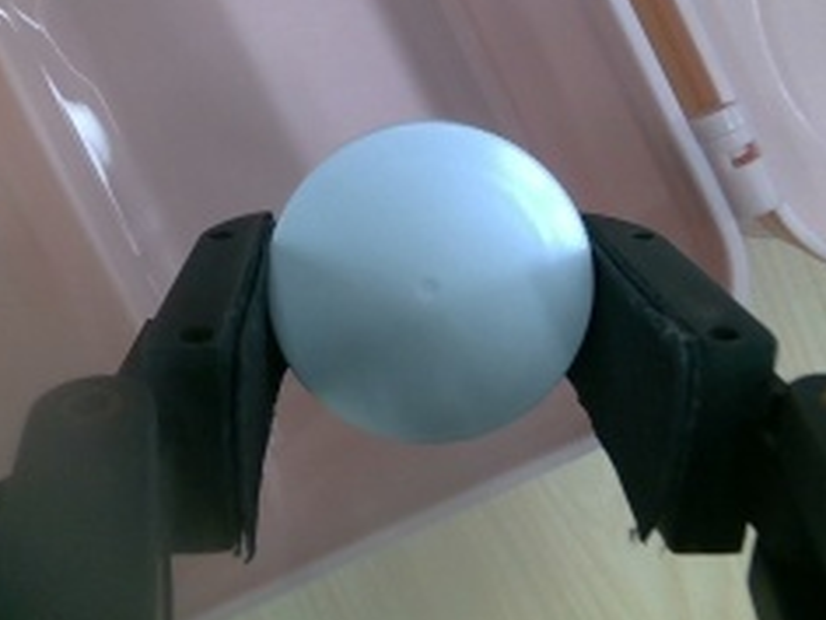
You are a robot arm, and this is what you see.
Does a 0.67 inches opening suffice to grasp the white ball across its width?
[a] Yes
[b] No
[b]
Please report the distance between the lens and the white ball.
[a] 5 inches
[b] 13 inches
[c] 9 inches
[d] 3 inches
[d]
